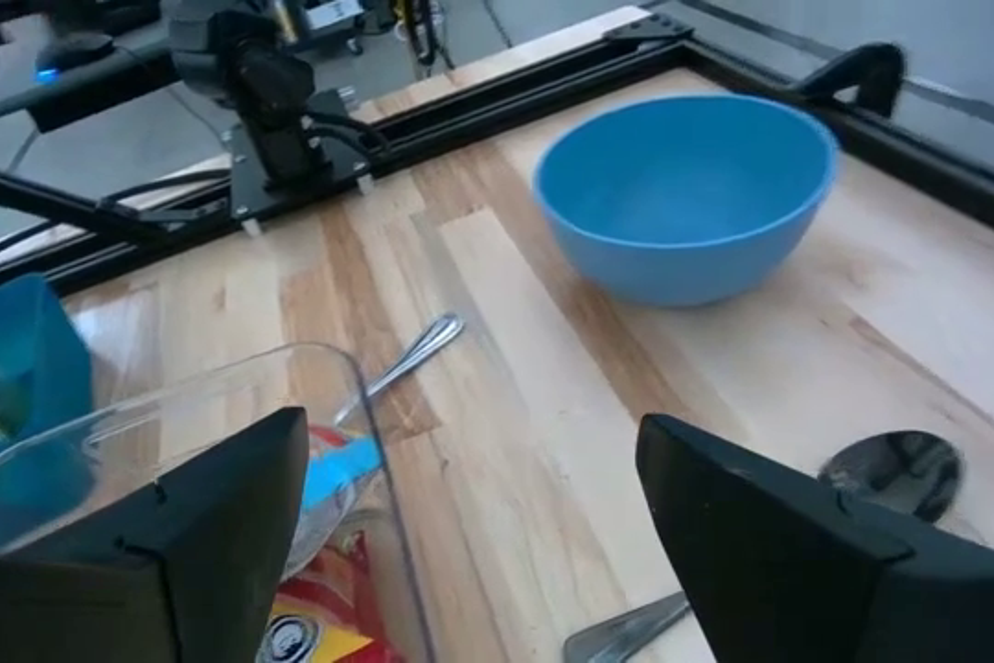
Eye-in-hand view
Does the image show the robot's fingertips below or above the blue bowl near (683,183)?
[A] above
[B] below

B

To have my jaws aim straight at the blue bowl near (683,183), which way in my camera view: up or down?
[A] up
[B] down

A

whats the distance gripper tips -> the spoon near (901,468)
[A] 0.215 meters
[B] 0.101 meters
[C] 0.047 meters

A

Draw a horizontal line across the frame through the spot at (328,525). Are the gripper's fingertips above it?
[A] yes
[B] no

A

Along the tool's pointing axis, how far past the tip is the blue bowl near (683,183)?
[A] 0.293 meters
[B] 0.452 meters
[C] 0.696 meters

A

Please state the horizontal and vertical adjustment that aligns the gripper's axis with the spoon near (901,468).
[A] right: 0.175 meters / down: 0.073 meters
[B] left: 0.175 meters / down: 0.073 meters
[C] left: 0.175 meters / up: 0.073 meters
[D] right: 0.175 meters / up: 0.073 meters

A

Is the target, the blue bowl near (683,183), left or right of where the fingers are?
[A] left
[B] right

B

